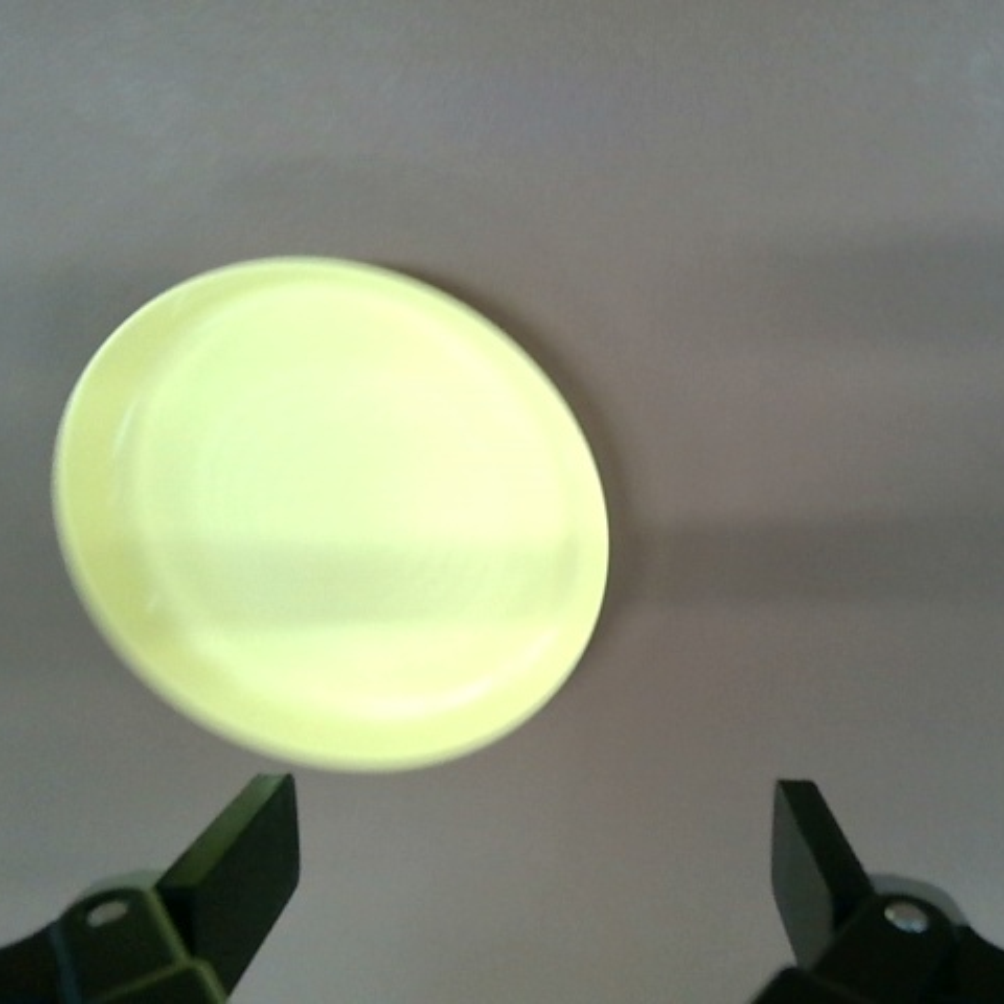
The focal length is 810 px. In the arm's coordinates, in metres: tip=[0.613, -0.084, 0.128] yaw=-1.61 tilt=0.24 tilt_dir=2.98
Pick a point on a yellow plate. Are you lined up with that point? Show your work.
Yellow plate: at (329, 503)
Going straight down, the gripper lands at: (572, 552)
Error right in the picture ≈ -0.084 m
Error up in the picture ≈ 0.017 m
Picture right, in the arm's axes = (cos(yaw), sin(yaw)) = (cos(-1.61), sin(-1.61)) = (-0.039, -0.999)
Picture up, in the arm's axes = (-sin(yaw), cos(yaw)) = (0.999, -0.039)
Move = error right × picture right + error up × picture up = -0.084 × (-0.039, -0.999) + 0.017 × (0.999, -0.039) = (0.020, 0.083) m
Goal = tip + move = (0.613, -0.084) + (0.020, 0.083) = (0.633, -0.001) m
Distance to move = √(0.020² + 0.083²) = 0.085 m
Lined up (within 0.02 m)? 0.085 ≥ 0.02, so no
